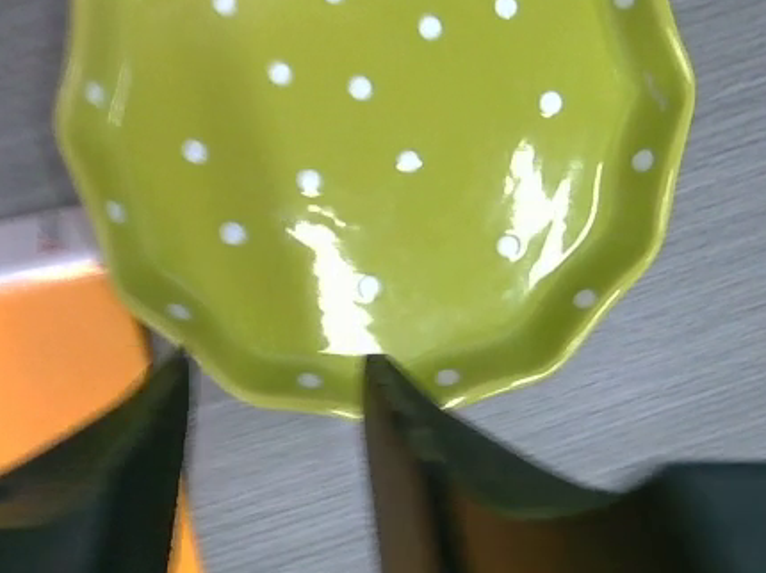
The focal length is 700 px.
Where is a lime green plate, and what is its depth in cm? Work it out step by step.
Location: (376, 96)
Opposite edges: (59, 131), (686, 131)
Span in the image = 686 - 59 = 627 px
Actual span: about 19.3 cm
Depth = focal length * actual span / span in the image = 700 * 19.3 / 627 = 21.5 cm
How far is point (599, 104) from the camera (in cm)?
23.0
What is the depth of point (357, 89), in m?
0.23
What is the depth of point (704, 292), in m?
0.25
